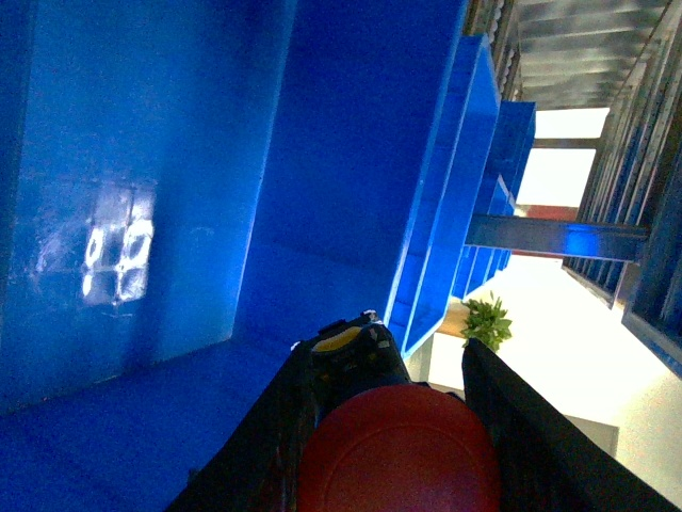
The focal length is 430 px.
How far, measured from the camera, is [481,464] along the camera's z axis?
7.4 centimetres

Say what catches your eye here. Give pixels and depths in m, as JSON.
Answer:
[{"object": "round red-capped button", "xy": [401, 453], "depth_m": 0.072}]

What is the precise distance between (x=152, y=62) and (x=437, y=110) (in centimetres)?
23.4

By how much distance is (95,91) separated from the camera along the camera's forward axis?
0.266m

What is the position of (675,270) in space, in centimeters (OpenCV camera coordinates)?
(59.9, 1.3, 75.3)

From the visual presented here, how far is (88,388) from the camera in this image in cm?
30.6

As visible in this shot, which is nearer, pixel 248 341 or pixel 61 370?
pixel 61 370

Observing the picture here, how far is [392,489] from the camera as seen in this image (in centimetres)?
7.2

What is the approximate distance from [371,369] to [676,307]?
836 millimetres

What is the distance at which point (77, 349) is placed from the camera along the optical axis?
11.49 inches

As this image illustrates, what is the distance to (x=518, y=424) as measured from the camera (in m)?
0.071

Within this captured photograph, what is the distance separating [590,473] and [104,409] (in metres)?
0.315

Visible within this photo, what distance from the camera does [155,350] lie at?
14.04 inches

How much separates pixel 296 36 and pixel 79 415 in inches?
14.77

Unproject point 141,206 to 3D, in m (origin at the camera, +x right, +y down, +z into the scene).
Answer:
(-0.149, -0.042, 0.316)

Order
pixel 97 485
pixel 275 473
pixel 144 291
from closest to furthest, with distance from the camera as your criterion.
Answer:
pixel 275 473 < pixel 97 485 < pixel 144 291

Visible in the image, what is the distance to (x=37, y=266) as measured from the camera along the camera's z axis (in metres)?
0.257

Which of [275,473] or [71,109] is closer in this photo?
[275,473]
